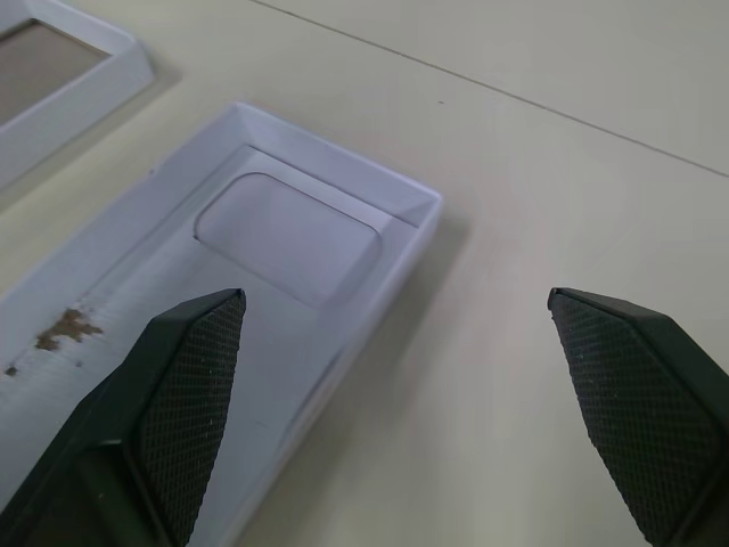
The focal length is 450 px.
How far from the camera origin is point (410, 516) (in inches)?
5.39

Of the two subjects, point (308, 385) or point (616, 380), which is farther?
point (308, 385)

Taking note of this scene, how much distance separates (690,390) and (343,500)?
0.106 meters

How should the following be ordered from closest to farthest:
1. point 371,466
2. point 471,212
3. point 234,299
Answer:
point 234,299
point 371,466
point 471,212

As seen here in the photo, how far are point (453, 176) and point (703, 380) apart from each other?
0.534ft

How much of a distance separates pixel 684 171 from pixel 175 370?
245mm

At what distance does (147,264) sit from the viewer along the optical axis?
0.189 metres

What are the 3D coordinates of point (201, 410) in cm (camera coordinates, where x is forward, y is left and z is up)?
(7.4, 2.6, -2.3)

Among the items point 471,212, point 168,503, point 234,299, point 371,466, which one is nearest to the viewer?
point 168,503

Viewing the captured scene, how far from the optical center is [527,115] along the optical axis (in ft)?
0.772

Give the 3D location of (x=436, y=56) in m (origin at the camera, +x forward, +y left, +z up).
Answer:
(0.263, -0.046, 0.127)

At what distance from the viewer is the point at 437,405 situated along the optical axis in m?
0.155

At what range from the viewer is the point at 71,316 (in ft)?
0.579

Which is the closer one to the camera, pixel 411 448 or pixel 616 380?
pixel 616 380

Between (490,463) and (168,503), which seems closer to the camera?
(168,503)

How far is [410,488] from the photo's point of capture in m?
0.141

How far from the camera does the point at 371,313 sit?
5.99 inches

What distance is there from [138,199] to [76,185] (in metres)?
0.052

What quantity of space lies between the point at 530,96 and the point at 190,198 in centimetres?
18.6

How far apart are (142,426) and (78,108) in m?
0.231

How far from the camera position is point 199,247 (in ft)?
0.630

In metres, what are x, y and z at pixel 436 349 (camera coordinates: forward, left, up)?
(0.166, -0.029, -0.028)

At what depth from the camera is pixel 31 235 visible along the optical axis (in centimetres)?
19.8
